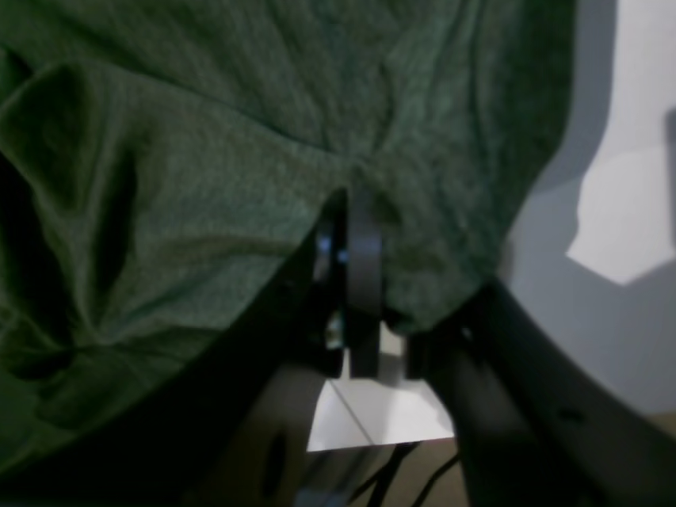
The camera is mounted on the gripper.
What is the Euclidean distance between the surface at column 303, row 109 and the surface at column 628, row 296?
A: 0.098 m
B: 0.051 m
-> A
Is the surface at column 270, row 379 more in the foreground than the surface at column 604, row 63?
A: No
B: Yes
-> B
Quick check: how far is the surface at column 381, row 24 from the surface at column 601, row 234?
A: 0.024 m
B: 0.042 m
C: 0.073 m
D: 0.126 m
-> C
